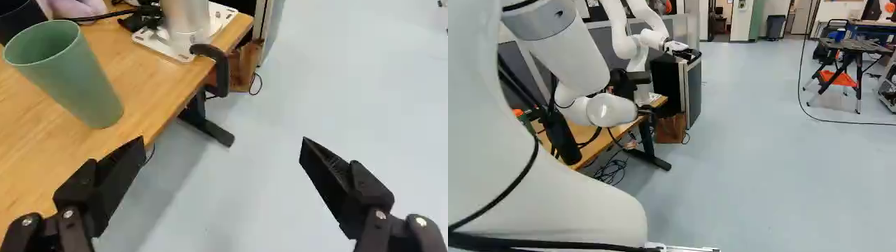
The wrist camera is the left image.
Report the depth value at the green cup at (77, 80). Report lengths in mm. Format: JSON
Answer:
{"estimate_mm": 262}
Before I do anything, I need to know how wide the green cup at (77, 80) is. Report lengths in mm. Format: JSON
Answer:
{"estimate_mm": 84}
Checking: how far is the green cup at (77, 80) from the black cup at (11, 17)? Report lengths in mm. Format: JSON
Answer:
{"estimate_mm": 160}
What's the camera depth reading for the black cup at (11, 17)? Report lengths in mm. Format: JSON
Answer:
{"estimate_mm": 290}
